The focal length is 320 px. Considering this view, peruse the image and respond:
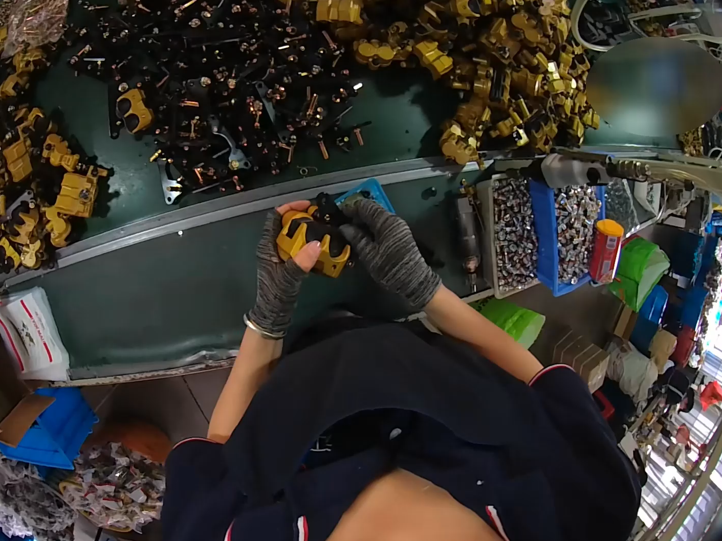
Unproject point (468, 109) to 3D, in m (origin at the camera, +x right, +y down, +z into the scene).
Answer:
(0.216, -0.300, 0.520)

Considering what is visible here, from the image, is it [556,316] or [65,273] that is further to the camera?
[556,316]

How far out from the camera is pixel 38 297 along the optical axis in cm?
39.6

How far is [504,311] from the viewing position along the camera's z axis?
90.4cm

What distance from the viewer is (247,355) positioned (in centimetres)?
34.3

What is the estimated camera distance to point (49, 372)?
423 millimetres

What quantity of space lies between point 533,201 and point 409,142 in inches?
10.64

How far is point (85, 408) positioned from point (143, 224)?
0.852 metres

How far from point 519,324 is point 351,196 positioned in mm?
669

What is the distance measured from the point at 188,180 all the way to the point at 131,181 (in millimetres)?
118

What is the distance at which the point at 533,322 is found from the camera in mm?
848

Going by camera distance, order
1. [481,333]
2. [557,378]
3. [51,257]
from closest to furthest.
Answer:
[557,378], [481,333], [51,257]

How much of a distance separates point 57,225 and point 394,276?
0.569m

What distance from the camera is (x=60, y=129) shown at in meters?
0.340

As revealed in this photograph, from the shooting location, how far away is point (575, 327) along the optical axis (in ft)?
5.535

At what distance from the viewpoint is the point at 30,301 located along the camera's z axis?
387 millimetres

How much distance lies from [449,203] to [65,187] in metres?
0.717

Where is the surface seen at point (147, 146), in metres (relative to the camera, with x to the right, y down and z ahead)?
(-0.366, -0.219, 0.422)

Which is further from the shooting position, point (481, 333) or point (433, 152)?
point (433, 152)

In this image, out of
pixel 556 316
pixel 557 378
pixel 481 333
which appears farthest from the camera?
pixel 556 316

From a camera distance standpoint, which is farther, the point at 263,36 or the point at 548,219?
the point at 548,219

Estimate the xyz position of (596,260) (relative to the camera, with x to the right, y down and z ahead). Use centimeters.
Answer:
(49.7, -1.6, 51.6)

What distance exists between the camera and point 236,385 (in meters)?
0.344
